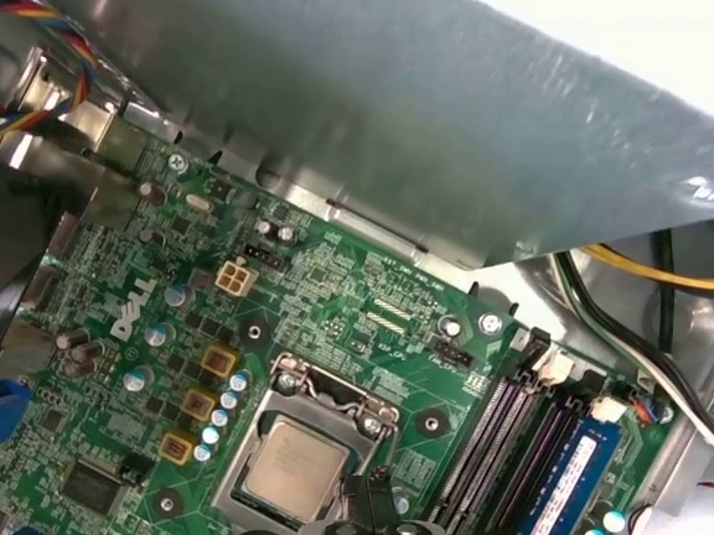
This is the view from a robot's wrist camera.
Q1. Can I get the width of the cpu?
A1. 0.03 metres

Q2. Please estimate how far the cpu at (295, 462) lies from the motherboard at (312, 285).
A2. 0.07 metres

